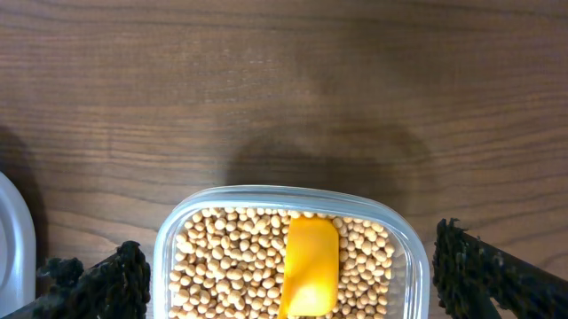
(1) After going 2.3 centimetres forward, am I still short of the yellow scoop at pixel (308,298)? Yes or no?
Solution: Yes.
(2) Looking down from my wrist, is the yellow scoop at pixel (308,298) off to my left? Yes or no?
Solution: No.
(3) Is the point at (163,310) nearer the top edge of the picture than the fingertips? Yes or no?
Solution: No.
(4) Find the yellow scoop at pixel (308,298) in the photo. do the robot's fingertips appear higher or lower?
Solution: Higher.
